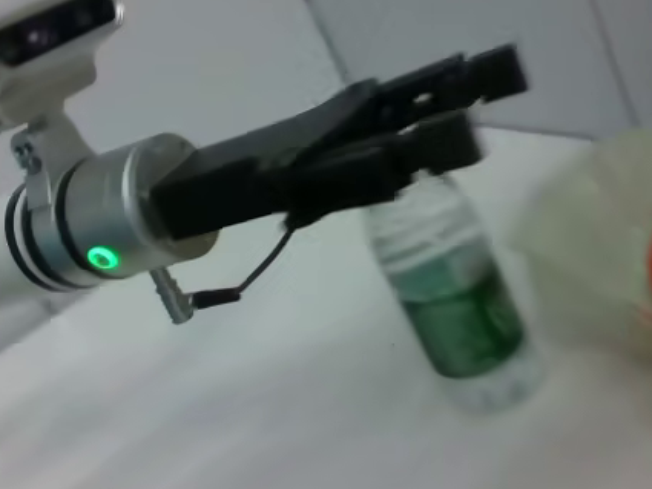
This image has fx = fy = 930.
The offset in depth of the surface at (617, 275) relative to the surface at (62, 281) is 0.119 m.
The estimated depth of the surface at (398, 94) from the camera is 0.403 m.
Of the surface at (480, 2) and the surface at (194, 472), nearest the camera position is the surface at (194, 472).
The estimated depth of the surface at (548, 361) from the camera is 0.540 m.
